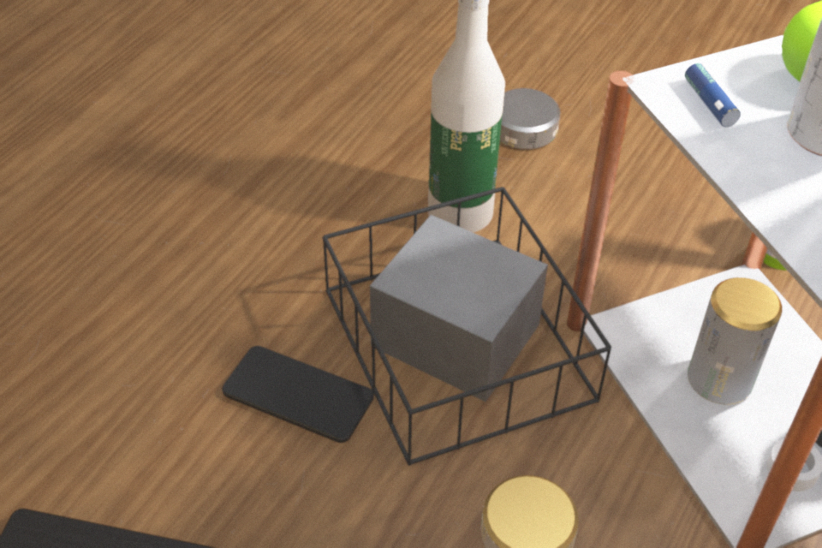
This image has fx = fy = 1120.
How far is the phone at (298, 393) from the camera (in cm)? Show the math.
True size ≈ 14.1 cm
Opposite edges: (235, 368), (361, 418)
Size in pixels = √((361 − 235)² + (418 − 368)²) = 136 px
Distance from the camera = focal length × true size / size in pixels = 1120 × 14.1 / 136 = 116.1 cm
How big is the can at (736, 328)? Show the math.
True size ≈ 13.2 cm
Opposite edges: (710, 401), (755, 280)
Size in pixels = √((755 − 710)² + (401 − 280)²) = 129 px
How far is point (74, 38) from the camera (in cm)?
152.7
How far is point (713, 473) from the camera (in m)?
1.057
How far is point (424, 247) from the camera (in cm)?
113.1
